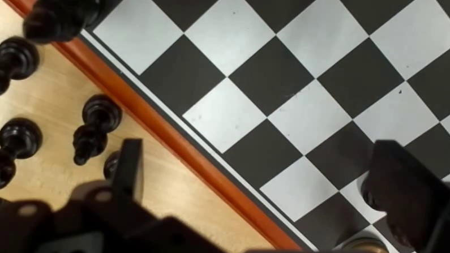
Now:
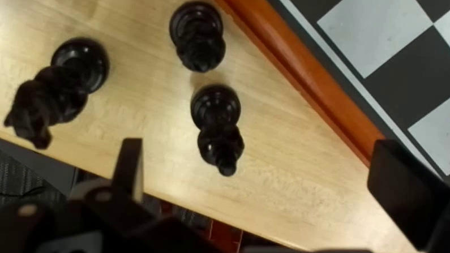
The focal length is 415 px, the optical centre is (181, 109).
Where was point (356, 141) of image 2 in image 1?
[225, 194]
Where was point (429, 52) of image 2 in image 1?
[267, 136]
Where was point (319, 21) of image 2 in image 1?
[184, 115]
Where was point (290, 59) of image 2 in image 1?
[170, 138]
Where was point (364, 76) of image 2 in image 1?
[222, 152]
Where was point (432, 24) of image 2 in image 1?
[266, 117]
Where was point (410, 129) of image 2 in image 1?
[261, 188]
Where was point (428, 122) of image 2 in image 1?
[274, 184]
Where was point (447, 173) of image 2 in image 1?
[294, 220]
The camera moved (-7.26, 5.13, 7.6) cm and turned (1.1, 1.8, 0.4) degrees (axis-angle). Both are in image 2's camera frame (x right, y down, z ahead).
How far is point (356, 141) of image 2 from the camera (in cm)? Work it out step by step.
Match in image 1: (225, 194)
Lens distortion: small
Without the rotation = (225, 194) rotated by (-1.1, -1.8, -0.4) degrees = (213, 202)
Disparity in x = 213 - 356 = -143 px
Pixels from centre = 213 - 181 = 32 px
Depth = (focal length * move right - pixels from centre * move ahead) / disparity = (415 * (-7.26) - 32 * 7.6) / (-143) = (-3012.9 - 243.2) / (-143) = -3256.1 / (-143) = 22.8 cm
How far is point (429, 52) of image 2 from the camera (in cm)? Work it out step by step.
Match in image 1: (267, 136)
Lens distortion: small
Without the rotation = (267, 136) rotated by (-1.1, -1.8, -0.4) degrees = (254, 143)
Disparity in x = 254 - 429 = -175 px
Pixels from centre = 254 - 181 = 73 px
Depth = (focal length * move right - pixels from centre * move ahead) / disparity = (415 * (-7.26) - 73 * 7.6) / (-175) = (-3012.9 - 554.8) / (-175) = -3567.7 / (-175) = 20.4 cm
